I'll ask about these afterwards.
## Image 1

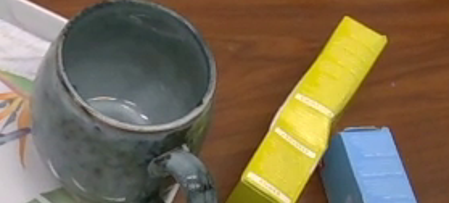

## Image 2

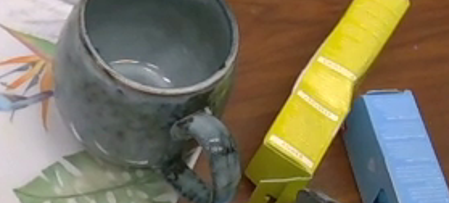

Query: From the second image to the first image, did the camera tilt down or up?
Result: up
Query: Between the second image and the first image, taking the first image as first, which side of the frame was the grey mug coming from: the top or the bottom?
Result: the bottom
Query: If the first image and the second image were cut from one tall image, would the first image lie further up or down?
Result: up
